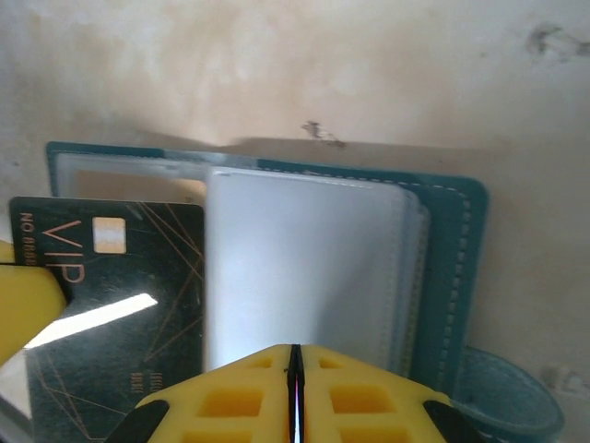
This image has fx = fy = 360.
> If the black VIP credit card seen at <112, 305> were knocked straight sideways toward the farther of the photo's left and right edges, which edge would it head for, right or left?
right
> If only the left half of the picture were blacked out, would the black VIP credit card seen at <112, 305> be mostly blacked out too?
yes
